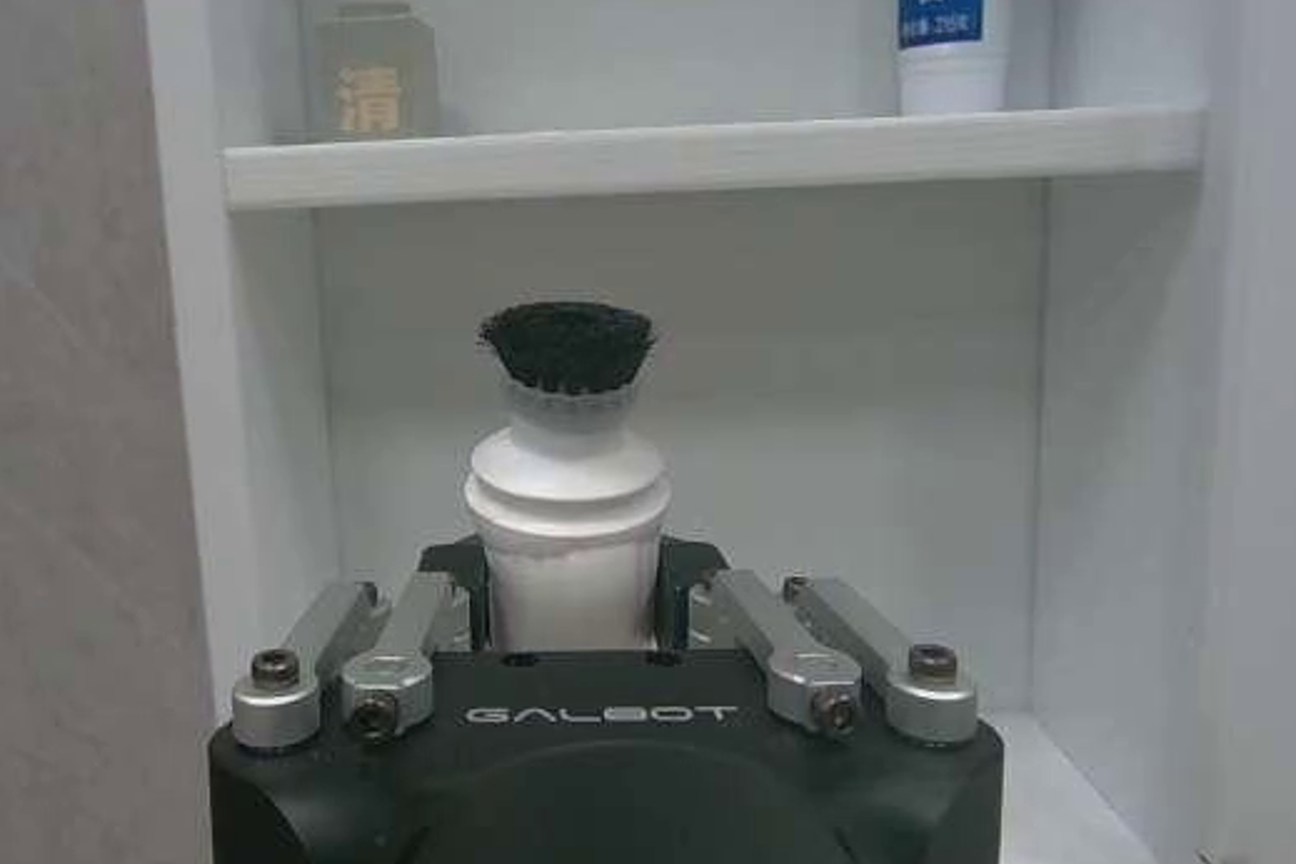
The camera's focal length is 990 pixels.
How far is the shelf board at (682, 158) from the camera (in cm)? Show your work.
Actual size ≈ 25.8 cm
Endpoints: (226, 178), (1202, 136)
Size in the image = √((1202 - 226)² + (178 - 136)²) = 977 px
Distance from the camera = focal length × actual size / size in the image = 990 × 25.8 / 977 = 26.1 cm
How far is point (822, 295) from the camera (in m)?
0.360
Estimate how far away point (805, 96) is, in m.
0.345
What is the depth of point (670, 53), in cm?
34.6
